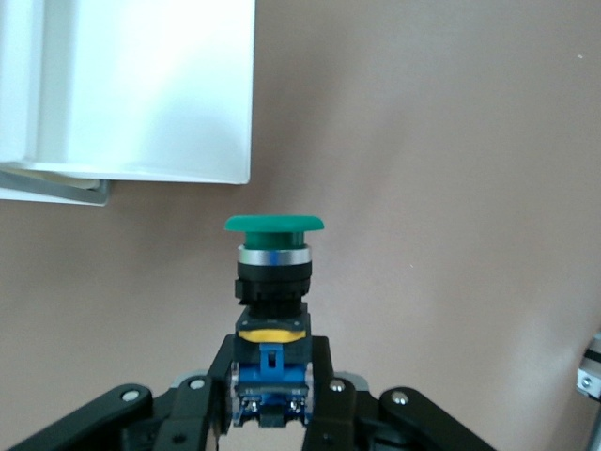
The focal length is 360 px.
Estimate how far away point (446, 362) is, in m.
0.403
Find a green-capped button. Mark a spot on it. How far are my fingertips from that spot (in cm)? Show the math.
Where the fingertips would meet: at (278, 359), depth ≈ 16.4 cm
Green-capped button: at (269, 232), depth ≈ 13.2 cm
Ahead = object depth − fingertip depth = 13.2 − 16.4 = -3.2 cm
Right of the fingertips ≈ -0.1 cm
Down from the fingertips ≈ -5.8 cm
Total distance = √(ahead² + right² + down²) = √((-3.2)² + (-0.1)² + (-5.8)²) = 6.6 cm
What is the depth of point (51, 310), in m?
0.372
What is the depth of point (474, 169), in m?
0.411
